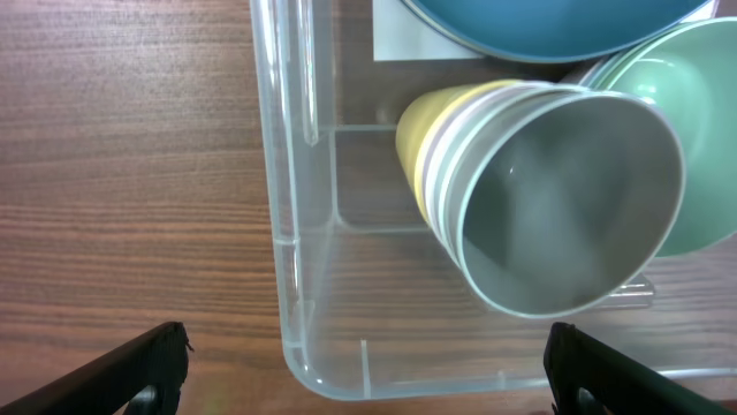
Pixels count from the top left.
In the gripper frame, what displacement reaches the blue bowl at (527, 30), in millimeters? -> Right: 89 millimeters / up: 70 millimeters / forward: 157 millimeters.
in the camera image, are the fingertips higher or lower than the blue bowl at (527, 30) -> Lower.
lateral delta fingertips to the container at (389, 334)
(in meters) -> Right: 0.018 meters.
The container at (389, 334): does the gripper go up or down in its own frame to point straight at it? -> Down.
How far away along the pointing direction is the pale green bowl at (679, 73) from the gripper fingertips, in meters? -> About 0.157 meters.
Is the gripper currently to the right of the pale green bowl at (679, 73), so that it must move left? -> No.
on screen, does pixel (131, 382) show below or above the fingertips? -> Below.
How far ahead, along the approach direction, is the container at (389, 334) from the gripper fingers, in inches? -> About 6.3 inches.
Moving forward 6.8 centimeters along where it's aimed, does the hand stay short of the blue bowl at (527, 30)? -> Yes.
